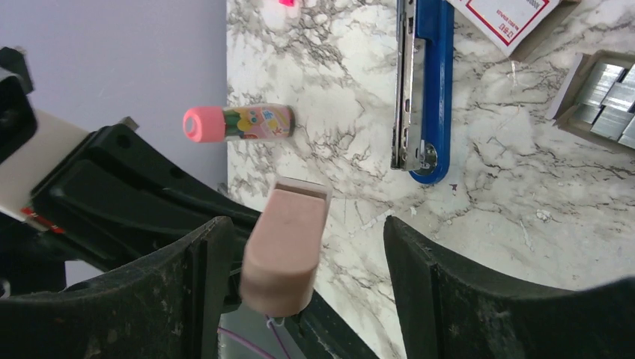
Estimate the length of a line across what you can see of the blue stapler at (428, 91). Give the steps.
Physical size ≈ 3.9 cm
Endpoints: (397, 90), (450, 92)
Size in the image = sqrt((450 - 397)^2 + (92 - 90)^2) = 53 px
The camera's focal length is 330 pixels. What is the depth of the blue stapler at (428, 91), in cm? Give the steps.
Depth = focal length * physical size / size in the image = 330 * 3.9 / 53 = 24.3 cm
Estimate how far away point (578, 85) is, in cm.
16.1
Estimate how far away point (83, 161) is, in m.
0.163
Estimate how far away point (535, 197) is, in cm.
19.8
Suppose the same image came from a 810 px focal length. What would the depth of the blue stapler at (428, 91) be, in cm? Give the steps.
Depth = focal length * physical size / size in the image = 810 * 3.9 / 53 = 59.6 cm
